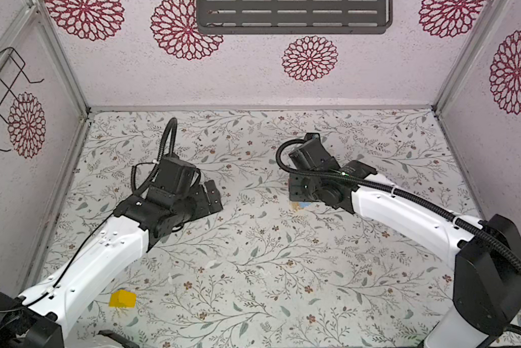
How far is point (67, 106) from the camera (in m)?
1.202
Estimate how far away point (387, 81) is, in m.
1.214
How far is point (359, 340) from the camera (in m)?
0.801
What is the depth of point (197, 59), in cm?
114.1
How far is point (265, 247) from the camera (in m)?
0.931
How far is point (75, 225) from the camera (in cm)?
97.9
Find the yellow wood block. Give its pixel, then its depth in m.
(122, 298), 0.846 m
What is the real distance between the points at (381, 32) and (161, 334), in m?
0.883
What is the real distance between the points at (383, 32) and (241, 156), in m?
0.510
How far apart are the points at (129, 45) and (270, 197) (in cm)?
59.8
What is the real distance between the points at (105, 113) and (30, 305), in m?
0.906
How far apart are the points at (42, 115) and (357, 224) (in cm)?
90.8
